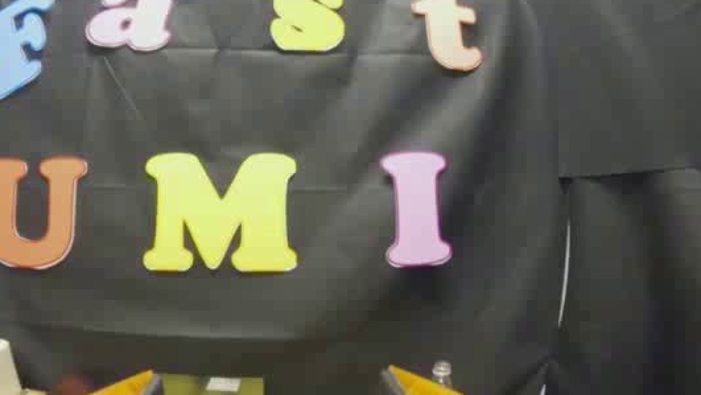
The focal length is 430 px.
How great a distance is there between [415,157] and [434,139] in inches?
3.26

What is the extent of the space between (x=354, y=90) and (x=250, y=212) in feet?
1.44

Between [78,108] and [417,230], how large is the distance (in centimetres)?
89.9

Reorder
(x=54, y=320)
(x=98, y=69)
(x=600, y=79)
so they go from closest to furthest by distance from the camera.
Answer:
(x=54, y=320)
(x=98, y=69)
(x=600, y=79)

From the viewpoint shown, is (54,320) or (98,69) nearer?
(54,320)

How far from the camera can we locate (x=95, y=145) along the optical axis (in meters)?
0.87

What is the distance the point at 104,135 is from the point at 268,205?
444 mm

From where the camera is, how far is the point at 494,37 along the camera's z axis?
1182mm

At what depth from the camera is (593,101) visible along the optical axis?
102.3 centimetres

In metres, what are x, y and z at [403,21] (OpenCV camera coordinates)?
(0.175, -0.575, 1.135)

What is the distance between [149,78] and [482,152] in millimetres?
878

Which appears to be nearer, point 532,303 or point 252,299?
point 252,299

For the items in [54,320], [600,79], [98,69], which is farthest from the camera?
[600,79]

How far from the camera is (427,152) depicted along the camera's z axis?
1049mm

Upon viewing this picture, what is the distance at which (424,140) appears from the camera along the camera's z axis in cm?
106.0

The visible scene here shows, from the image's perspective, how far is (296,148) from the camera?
1.00 metres

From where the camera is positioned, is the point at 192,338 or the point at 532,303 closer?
the point at 192,338

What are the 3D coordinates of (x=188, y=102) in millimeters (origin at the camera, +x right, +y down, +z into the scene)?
(-382, -265, 942)

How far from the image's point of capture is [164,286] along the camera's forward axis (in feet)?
2.85

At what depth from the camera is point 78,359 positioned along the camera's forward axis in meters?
0.78

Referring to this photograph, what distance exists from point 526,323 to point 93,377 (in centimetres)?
102.0

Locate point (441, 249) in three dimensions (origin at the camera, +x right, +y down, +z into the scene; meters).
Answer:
(0.226, 0.139, 1.014)

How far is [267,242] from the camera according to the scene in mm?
944
